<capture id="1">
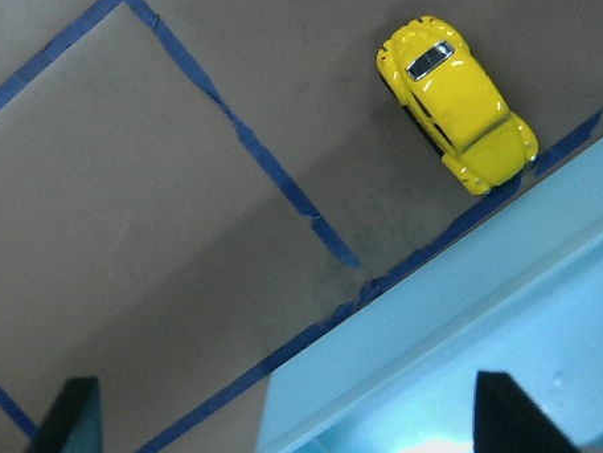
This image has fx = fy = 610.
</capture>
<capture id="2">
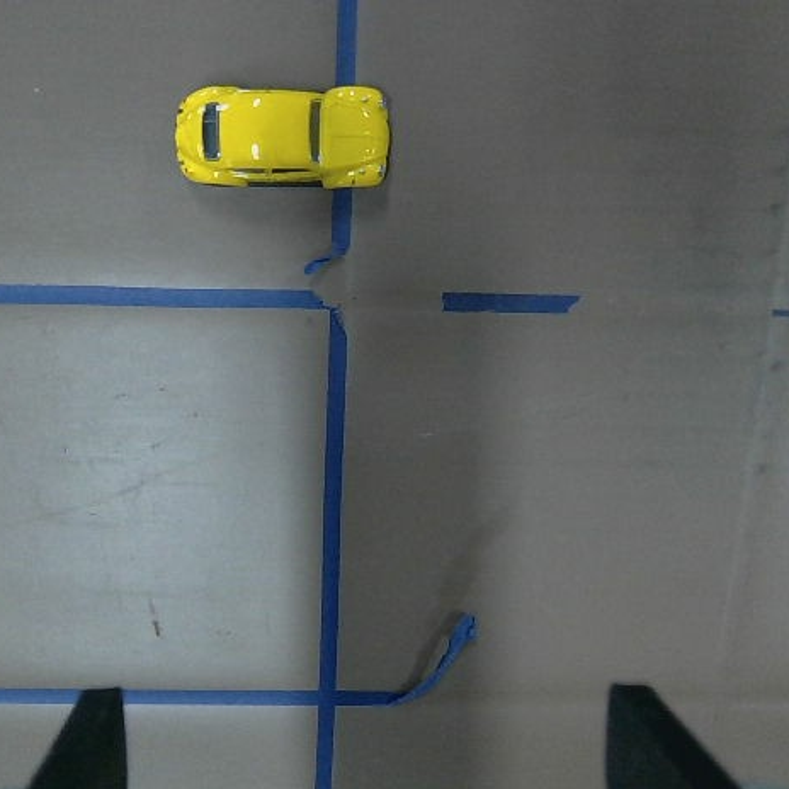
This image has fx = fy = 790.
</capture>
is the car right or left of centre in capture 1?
right

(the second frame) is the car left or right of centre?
left

